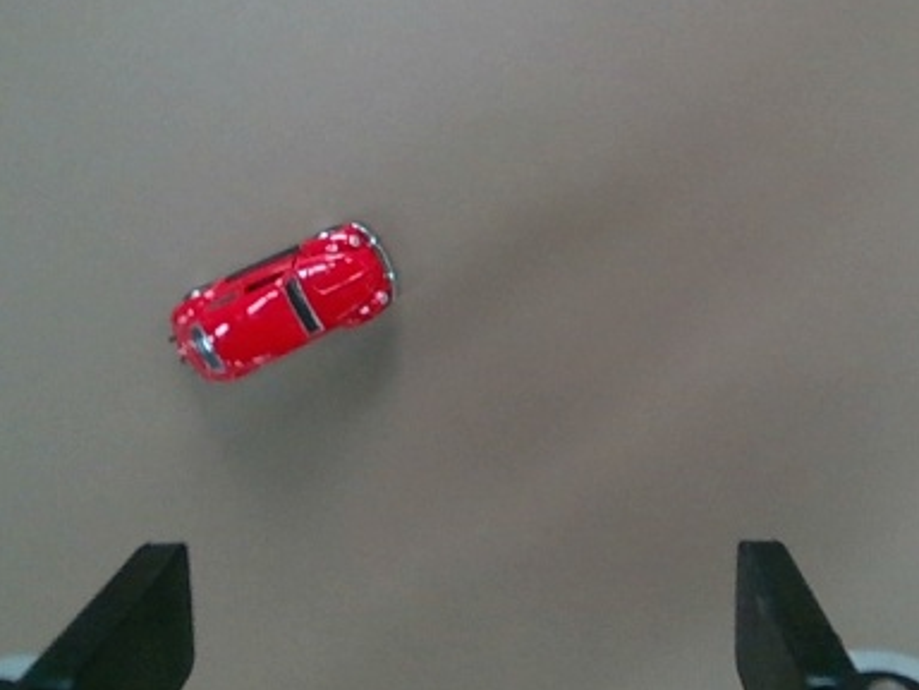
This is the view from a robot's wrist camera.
Input: I need the width of the red beetle toy @ (329, 283). Measure in cm. Digits only.
Output: 4.3
Input: Please estimate the real-world length of the red beetle toy @ (329, 283), taking its longest visible dimension. Measure in cm. Digits only.
Output: 10.2
